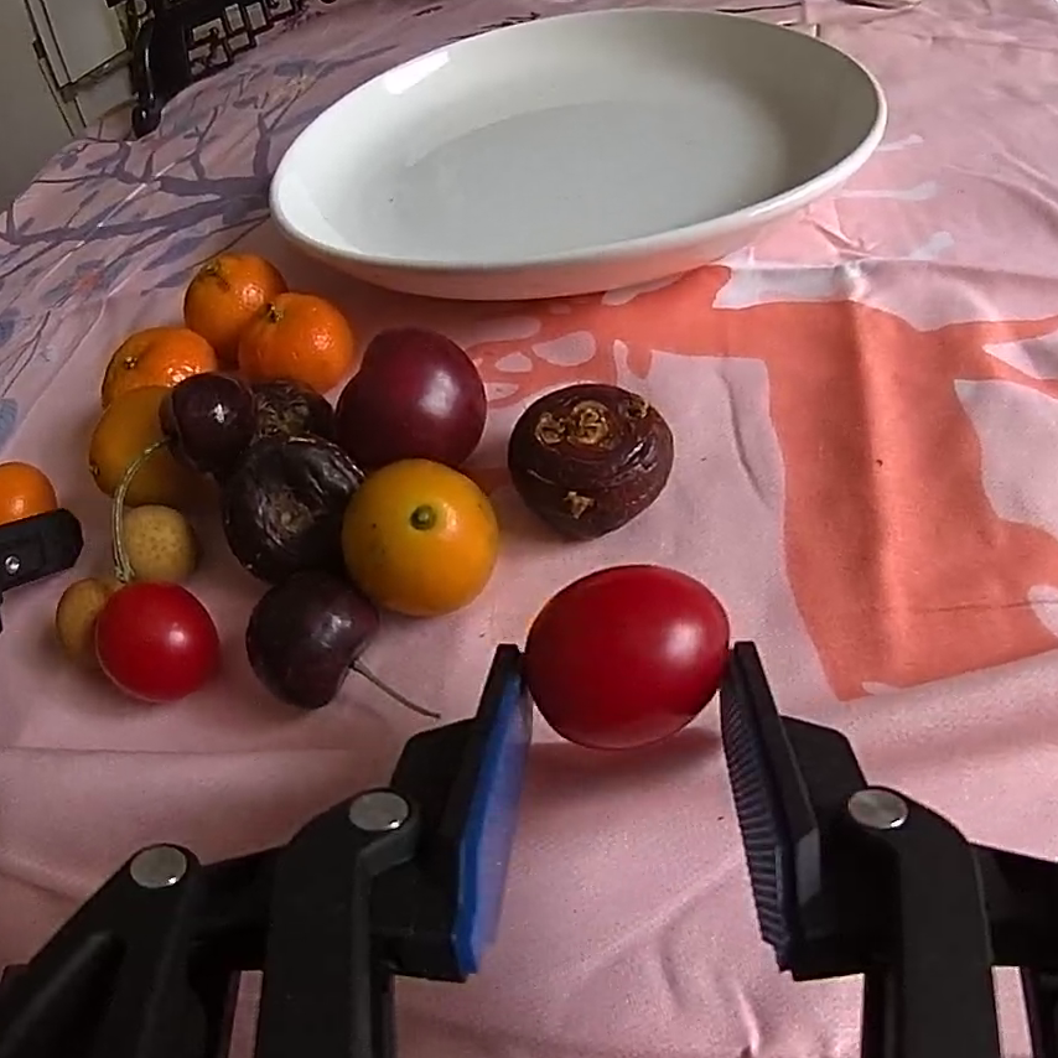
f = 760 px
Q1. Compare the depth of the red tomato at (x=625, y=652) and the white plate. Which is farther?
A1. white plate

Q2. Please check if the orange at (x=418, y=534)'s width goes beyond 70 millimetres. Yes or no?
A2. no

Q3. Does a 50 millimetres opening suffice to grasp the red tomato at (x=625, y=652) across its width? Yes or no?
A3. yes

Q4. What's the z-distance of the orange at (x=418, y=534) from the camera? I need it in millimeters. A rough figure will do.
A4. 156

